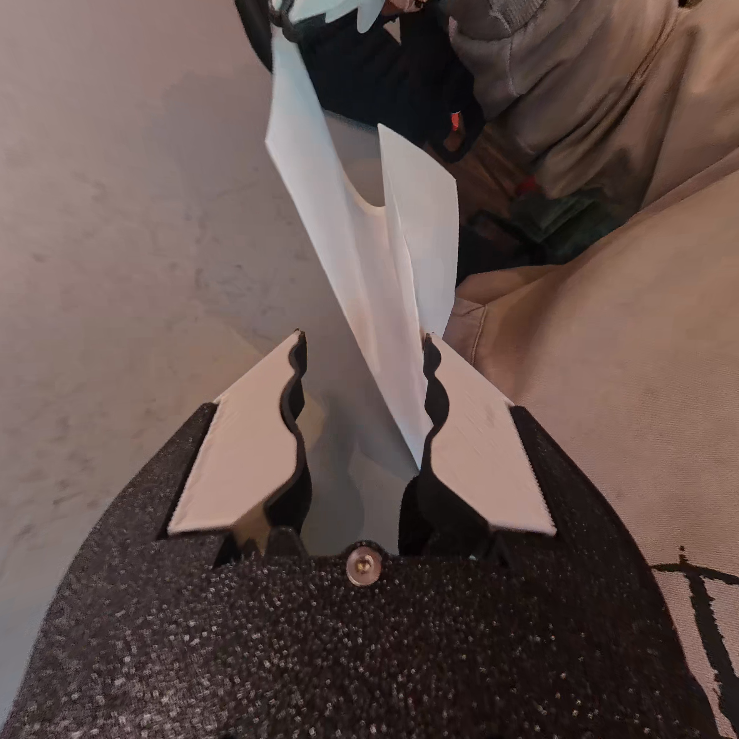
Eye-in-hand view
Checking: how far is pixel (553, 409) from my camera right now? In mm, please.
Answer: 203 mm
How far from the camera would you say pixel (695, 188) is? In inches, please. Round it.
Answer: 9 in
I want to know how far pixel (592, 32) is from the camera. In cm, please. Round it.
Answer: 25 cm
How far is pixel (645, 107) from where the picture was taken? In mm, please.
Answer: 249 mm
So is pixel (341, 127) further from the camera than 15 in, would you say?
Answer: no
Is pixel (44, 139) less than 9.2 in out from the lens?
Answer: yes
